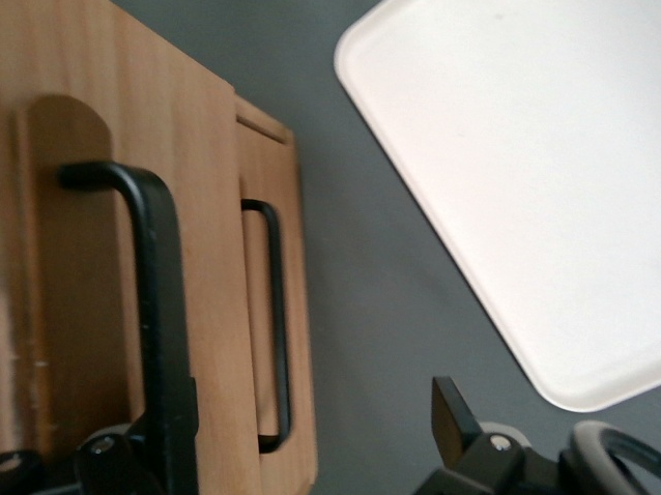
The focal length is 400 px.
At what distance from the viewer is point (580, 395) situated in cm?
32.2

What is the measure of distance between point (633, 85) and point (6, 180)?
1.290 ft

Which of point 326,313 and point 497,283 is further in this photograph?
point 326,313

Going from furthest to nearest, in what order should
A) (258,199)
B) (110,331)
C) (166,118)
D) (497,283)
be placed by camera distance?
(497,283), (258,199), (166,118), (110,331)

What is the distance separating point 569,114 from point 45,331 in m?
0.366

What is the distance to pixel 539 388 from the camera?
1.080 ft

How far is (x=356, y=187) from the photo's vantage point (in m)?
0.372

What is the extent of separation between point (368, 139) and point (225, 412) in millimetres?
261

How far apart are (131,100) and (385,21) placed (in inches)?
10.58

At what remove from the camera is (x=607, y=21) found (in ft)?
1.005

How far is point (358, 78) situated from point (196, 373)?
292 mm

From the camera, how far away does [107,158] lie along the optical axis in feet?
0.513

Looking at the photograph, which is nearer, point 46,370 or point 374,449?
point 46,370

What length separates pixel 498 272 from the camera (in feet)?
1.106

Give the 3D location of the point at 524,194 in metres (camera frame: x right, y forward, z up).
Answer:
(0.162, 0.329, 0.044)

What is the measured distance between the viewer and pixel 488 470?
0.086 m

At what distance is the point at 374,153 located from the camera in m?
0.365

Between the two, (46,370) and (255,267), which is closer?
(46,370)

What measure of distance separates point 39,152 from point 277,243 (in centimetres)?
15.7

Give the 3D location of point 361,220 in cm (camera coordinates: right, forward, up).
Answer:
(2.9, 37.1, 2.5)

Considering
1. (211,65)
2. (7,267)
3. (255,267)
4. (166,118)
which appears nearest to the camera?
(7,267)

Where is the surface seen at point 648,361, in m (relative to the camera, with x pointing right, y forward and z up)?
(0.249, 0.307, -0.090)

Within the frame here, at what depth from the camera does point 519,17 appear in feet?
1.065
